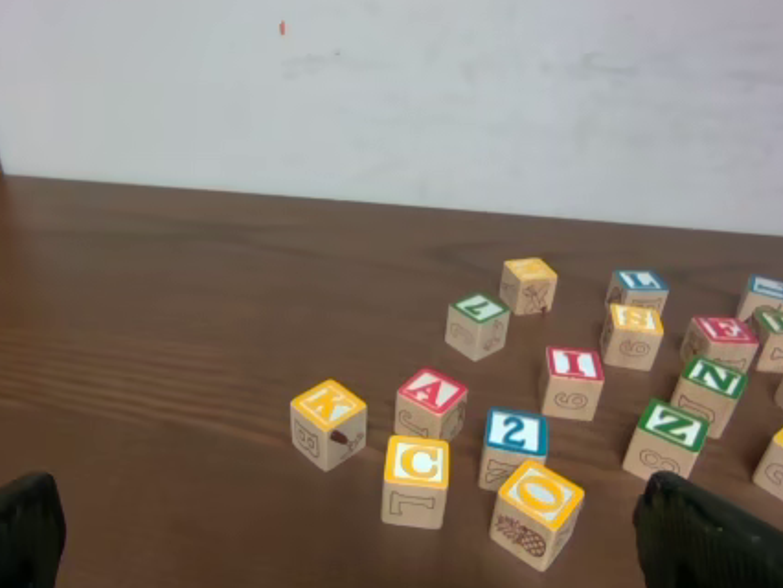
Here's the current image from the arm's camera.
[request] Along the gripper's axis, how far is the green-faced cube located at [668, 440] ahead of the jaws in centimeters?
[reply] 16.3 cm from the fingertips.
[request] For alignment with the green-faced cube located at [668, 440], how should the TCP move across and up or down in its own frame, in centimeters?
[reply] In gripper coordinates, pointing the fingers straight at the green-faced cube located at [668, 440] calls for a shift of 16.1 cm right and 12.2 cm down.
